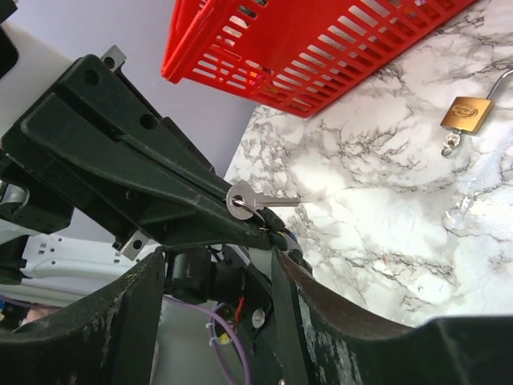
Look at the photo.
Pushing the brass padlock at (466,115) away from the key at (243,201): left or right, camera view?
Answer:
Right.
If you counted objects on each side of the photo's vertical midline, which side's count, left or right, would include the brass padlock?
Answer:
Right.
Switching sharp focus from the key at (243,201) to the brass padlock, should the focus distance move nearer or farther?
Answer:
Farther.
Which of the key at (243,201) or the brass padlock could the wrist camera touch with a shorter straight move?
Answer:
The key.
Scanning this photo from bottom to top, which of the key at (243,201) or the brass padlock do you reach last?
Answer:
The brass padlock.
